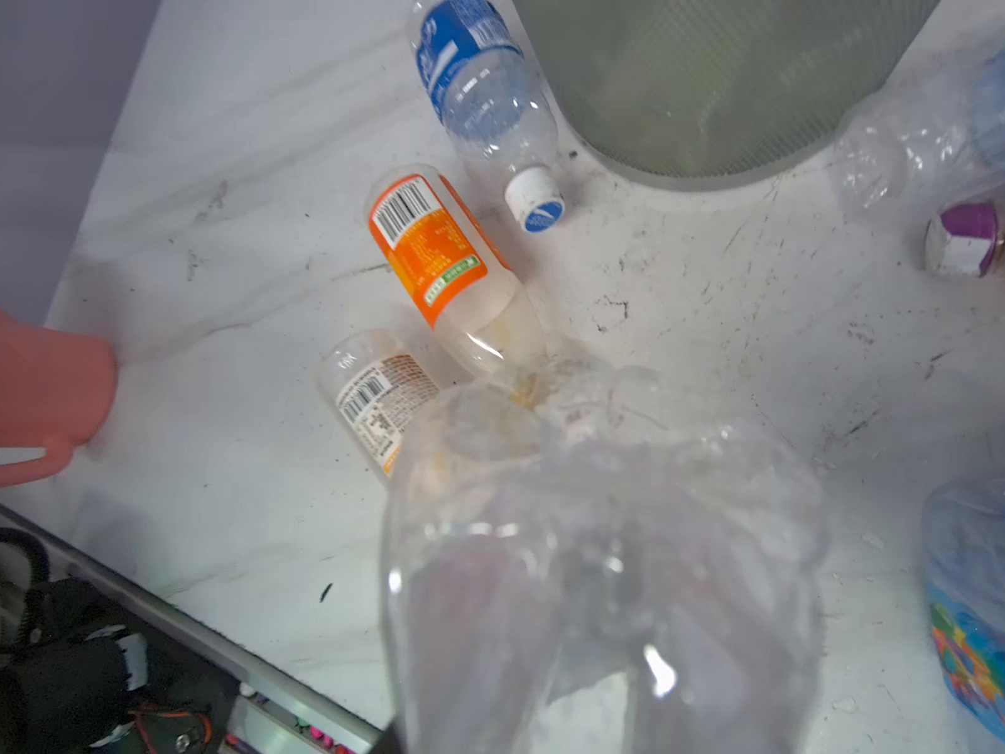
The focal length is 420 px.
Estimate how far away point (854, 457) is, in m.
0.217
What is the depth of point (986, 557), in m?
0.144
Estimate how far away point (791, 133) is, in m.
0.216
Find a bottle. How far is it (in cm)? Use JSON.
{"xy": [480, 80], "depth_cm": 24.7}
